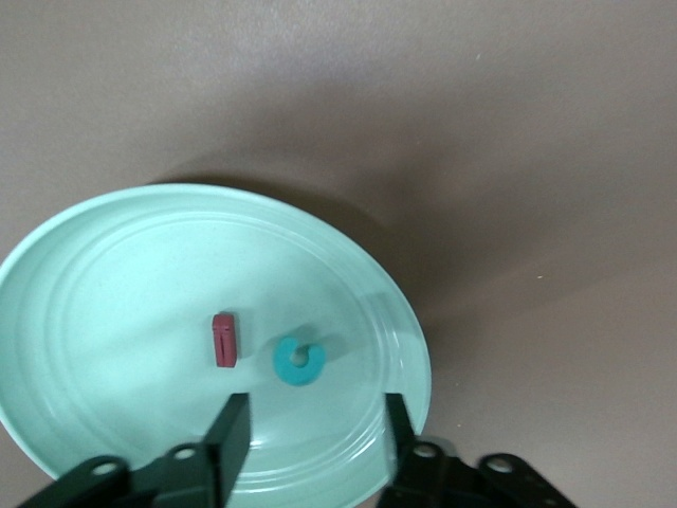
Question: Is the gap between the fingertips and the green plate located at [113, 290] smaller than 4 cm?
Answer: Nope

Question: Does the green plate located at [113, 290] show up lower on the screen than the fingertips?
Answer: Nope

